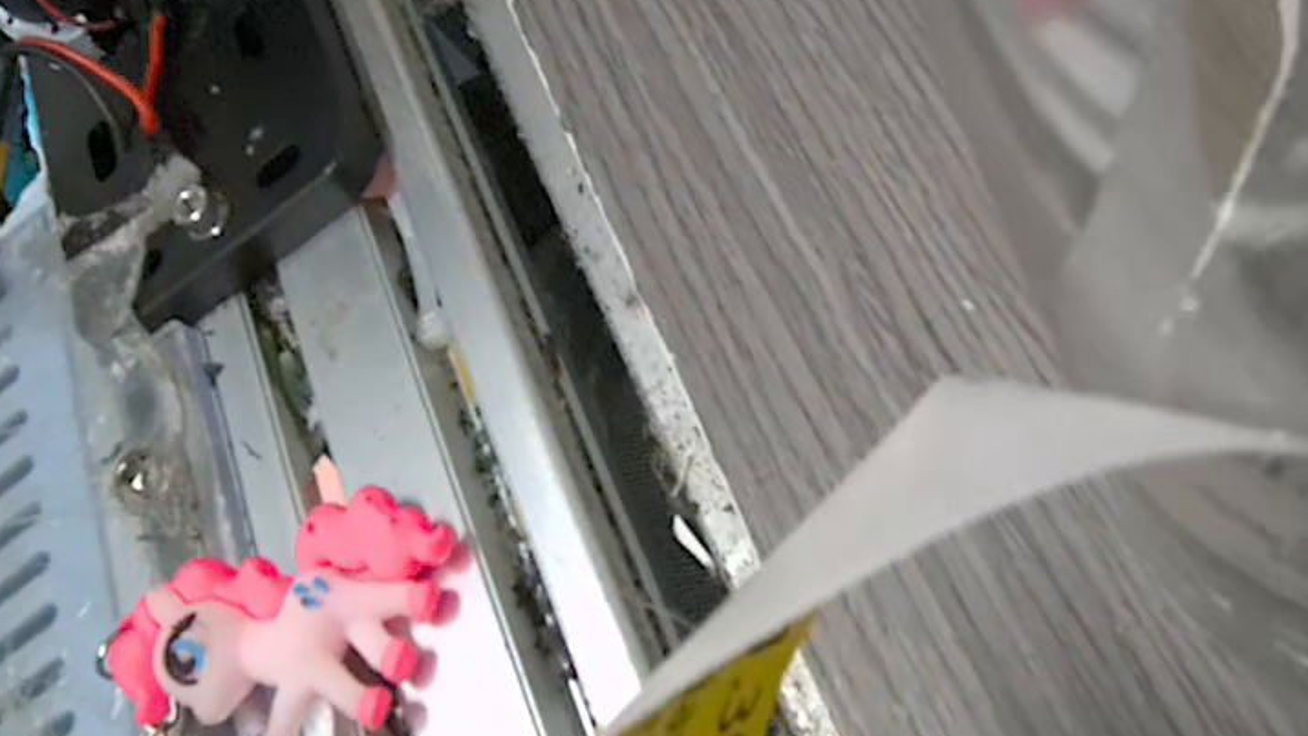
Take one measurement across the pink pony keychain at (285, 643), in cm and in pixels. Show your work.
Actual size ≈ 4.8 cm
Edge pixels: (187, 716), (445, 527)
Apparent size = √((445 − 187)² + (716 − 527)²) = 320 px
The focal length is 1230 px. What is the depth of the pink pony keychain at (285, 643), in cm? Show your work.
Depth = focal length × actual size ÷ apparent size = 1230 × 4.8 ÷ 320 = 18.4 cm
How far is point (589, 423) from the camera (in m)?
0.206
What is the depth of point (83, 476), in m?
0.236
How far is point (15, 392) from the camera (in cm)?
25.2
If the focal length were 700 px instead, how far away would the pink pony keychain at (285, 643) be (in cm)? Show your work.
Depth = focal length × actual size ÷ apparent size = 700 × 4.8 ÷ 320 = 10.5 cm
